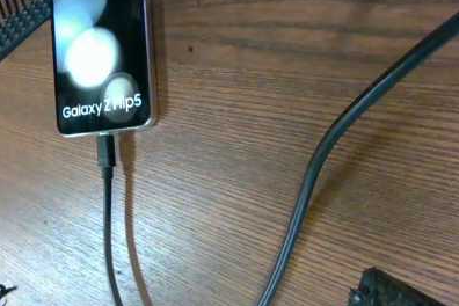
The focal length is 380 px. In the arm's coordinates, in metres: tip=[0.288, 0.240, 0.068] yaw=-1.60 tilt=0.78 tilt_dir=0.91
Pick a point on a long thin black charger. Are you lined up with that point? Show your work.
Long thin black charger: at (457, 27)
Spot straight below the gripper: (296, 231)
Error right in the picture ≈ 0.054 m
Error up in the picture ≈ 0.073 m
Picture right, in the arm's axes = (cos(yaw), sin(yaw)) = (cos(-1.60), sin(-1.60)) = (-0.029, -1.000)
Picture up, in the arm's axes = (-sin(yaw), cos(yaw)) = (1.000, -0.029)
Move = error right * picture right + error up * picture up = 0.054 * (-0.029, -1.000) + 0.073 * (1.000, -0.029) = (0.071, -0.056) m
New position = tip + move = (0.288, 0.240) + (0.071, -0.056) = (0.359, 0.184) m
Length of the move = sqrt(0.071^2 + (-0.056)^2) = 0.090 m
Lined up (within 0.02 m)? 0.090 >= 0.02, so no
